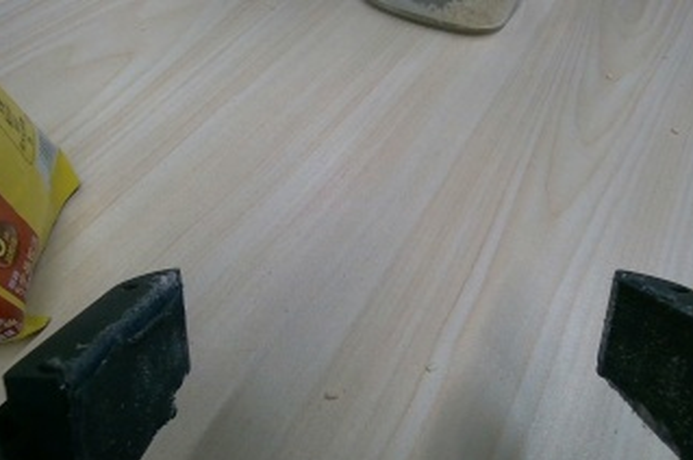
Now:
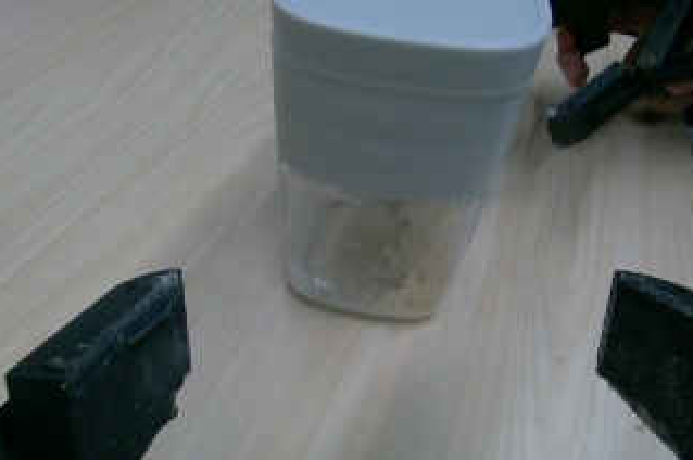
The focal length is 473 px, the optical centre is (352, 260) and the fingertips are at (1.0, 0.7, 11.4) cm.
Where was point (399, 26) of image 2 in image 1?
out of view
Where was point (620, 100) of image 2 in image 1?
out of view
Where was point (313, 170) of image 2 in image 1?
out of view
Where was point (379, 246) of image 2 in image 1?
out of view
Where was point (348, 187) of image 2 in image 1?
out of view
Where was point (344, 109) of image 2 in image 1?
out of view
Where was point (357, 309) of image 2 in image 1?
[420, 11]
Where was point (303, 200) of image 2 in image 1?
out of view
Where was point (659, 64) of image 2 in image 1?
out of view
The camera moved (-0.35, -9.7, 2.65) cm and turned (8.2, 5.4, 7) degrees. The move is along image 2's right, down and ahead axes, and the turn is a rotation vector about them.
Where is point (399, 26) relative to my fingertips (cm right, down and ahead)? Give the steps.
Match in image 1: out of view, so can't triangulate
Depth by eye ≈ 11.1 cm
Right of the camera = (x − centre x) × depth / focal length = (399 − 352) × 11.1 / 473 = 1.1 cm
Down from the camera = (y − centre y) × depth / focal length = (26 − 260) × 11.1 / 473 = -5.5 cm
From the fingertips = (right, down, depth) − fingertips = (1.1, -5.5, 11.1) − (1.0, 0.7, 11.4) = (0.1, -6.2, -0.3) cm
Would the fingertips close on that exact spot? no
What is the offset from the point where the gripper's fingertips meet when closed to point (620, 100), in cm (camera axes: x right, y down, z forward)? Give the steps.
Match in image 1: out of view, so can't triangulate
Depth by eye ≈ 21.4 cm
Right of the camera = (x − centre x) × depth / focal length = (620 − 352) × 21.4 / 473 = 12.1 cm
Down from the camera = (y − centre y) × depth / focal length = (100 − 260) × 21.4 / 473 = -7.2 cm
From the fingertips = (right, down, depth) − fingertips = (12.1, -7.2, 21.4) − (1.0, 0.7, 11.4) = (11.1, -7.9, 10.0) cm
Would the fingertips close on that exact spot? no
